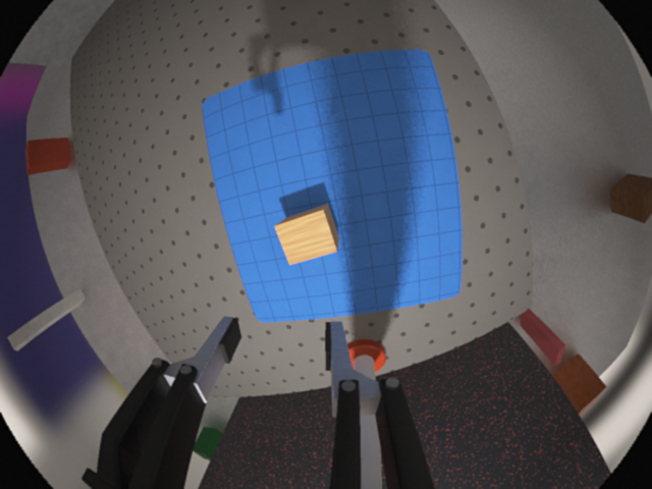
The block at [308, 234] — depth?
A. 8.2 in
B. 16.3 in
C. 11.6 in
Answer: C. 11.6 in
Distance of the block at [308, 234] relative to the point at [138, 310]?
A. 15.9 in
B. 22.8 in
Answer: B. 22.8 in
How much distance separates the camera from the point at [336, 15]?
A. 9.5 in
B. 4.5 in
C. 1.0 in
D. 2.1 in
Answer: A. 9.5 in
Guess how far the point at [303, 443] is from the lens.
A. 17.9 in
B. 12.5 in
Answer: A. 17.9 in
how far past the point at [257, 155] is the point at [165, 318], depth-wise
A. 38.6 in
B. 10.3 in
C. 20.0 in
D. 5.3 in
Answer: D. 5.3 in
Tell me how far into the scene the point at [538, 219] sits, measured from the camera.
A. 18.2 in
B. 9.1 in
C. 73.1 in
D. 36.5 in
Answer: D. 36.5 in
